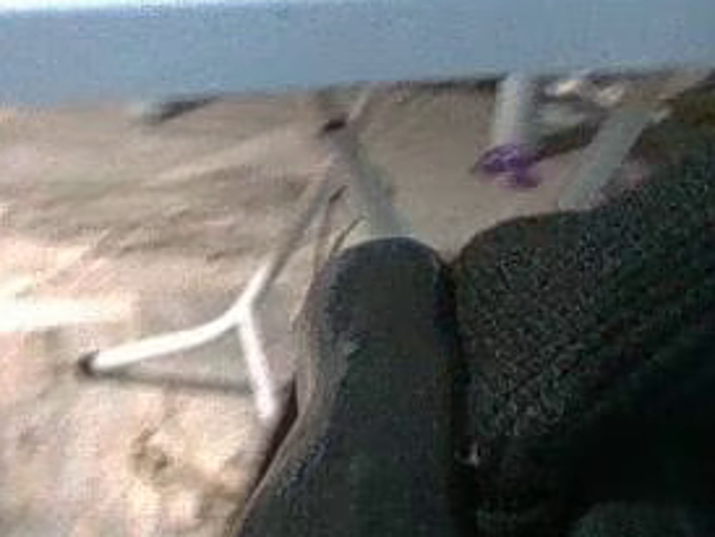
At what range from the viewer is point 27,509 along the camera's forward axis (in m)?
1.12

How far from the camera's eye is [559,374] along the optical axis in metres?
0.06

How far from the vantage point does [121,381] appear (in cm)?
128.5

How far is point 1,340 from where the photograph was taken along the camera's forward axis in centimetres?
133.6

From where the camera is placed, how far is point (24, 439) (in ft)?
3.95

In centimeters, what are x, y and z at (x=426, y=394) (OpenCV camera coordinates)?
(0.5, 0.8, 6.9)

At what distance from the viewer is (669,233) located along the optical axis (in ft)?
0.21

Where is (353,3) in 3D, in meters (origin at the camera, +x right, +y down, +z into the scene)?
(-0.002, -0.106, 0.423)

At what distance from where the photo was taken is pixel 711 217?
0.06 m

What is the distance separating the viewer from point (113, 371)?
130.1cm

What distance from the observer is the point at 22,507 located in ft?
3.70
